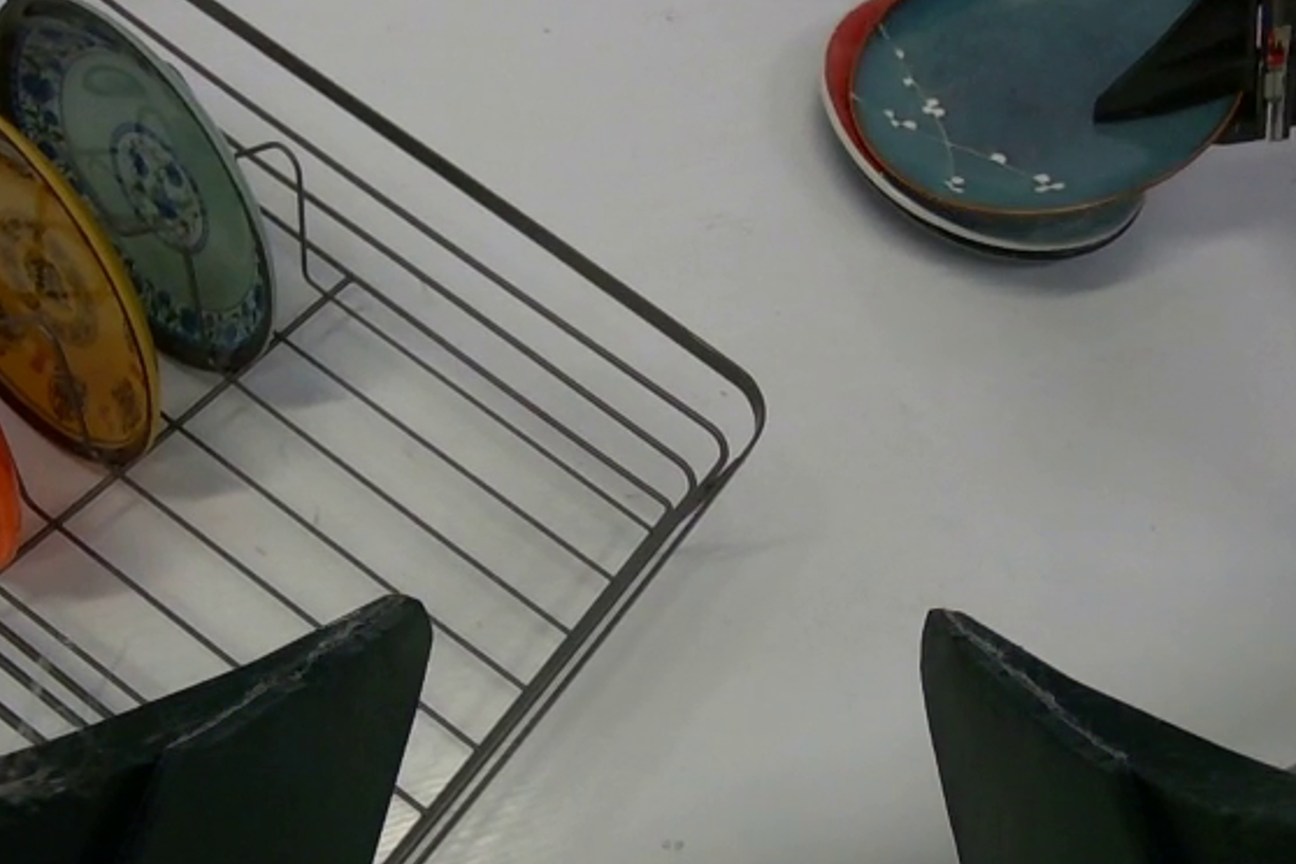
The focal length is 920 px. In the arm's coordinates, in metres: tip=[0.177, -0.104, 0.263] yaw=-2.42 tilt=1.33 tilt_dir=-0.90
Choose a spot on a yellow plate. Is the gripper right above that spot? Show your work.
Yellow plate: pixel (59, 337)
Spot straight below the gripper: (563, 821)
Offset right in the picture ~ -0.209 m
Offset up in the picture ~ 0.162 m
Picture right, in the arm's axes = (cos(yaw), sin(yaw)) = (cos(-2.42), sin(-2.42)) = (-0.751, -0.661)
Picture up, in the arm's axes = (-sin(yaw), cos(yaw)) = (0.661, -0.751)
Move = offset right * picture right + offset up * picture up = -0.209 * (-0.751, -0.661) + 0.162 * (0.661, -0.751) = (0.264, 0.016) m
Target = tip + move = (0.177, -0.104) + (0.264, 0.016) = (0.441, -0.088) m
Distance to move = sqrt(0.264**2 + 0.016**2) = 0.264 m
Lined up (within 0.02 m)? 0.264 >= 0.02, so no
